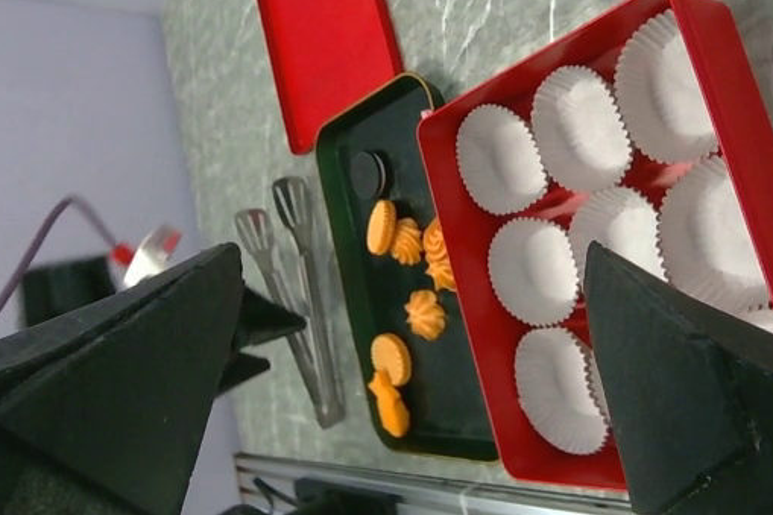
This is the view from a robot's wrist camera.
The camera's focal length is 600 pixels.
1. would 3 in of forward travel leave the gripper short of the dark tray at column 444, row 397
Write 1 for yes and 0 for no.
1
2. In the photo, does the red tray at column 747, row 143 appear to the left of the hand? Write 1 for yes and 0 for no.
0
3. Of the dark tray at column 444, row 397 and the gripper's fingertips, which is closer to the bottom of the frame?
The dark tray at column 444, row 397
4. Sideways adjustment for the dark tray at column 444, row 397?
Right by 1.6 cm
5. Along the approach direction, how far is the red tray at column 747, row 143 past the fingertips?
Approximately 11.6 cm
